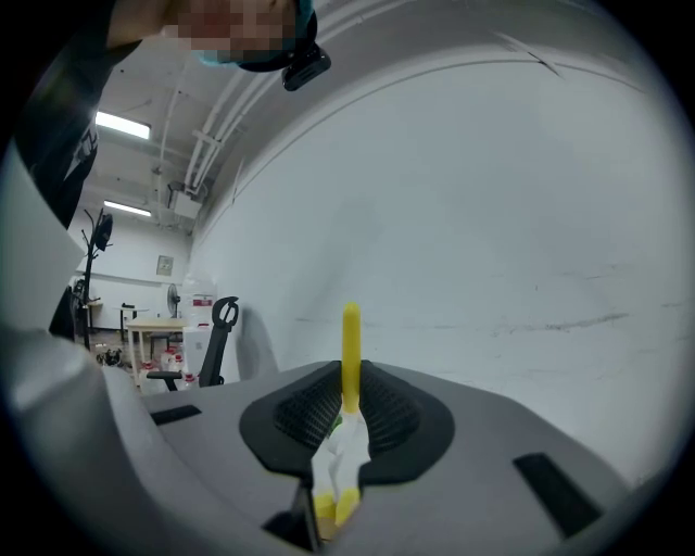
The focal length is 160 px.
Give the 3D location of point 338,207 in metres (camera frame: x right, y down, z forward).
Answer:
(-0.043, -0.259, 0.576)

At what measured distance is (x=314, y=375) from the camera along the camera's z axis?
90 mm

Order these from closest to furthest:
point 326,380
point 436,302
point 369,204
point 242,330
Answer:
point 326,380
point 436,302
point 369,204
point 242,330

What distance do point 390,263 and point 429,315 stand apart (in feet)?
0.558

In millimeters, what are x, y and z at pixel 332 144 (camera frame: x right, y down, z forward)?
(-83, -644, 664)

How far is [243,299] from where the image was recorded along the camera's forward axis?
0.927 m

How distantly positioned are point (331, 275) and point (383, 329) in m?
0.246

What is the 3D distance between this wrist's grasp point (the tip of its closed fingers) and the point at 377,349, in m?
0.360

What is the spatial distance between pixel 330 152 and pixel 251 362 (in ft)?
3.918

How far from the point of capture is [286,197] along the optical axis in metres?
0.799

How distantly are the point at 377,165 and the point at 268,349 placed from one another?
35.97 inches

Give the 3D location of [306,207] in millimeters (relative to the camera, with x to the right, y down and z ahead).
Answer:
(-191, -310, 680)

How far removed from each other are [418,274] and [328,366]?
0.356 meters

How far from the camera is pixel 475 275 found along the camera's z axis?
1.057 feet

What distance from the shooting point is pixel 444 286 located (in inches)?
14.07

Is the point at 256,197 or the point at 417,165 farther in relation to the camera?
the point at 256,197

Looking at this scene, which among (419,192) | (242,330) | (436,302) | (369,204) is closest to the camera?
(436,302)

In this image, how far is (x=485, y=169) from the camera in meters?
0.317

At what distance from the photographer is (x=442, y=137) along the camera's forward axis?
38.7 cm

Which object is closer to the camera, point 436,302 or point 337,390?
point 337,390

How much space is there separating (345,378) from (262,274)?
0.861m

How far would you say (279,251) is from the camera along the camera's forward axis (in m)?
0.750

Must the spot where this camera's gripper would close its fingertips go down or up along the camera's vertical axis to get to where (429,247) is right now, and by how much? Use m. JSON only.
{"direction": "up", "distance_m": 0.132}

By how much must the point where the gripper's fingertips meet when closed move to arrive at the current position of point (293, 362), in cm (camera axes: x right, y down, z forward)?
(-22.2, 28.8, 50.0)

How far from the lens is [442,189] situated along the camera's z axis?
382 mm

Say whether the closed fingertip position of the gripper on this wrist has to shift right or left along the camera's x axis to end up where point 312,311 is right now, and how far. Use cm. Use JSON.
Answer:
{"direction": "left", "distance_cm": 13.0}

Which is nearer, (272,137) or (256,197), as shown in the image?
(256,197)
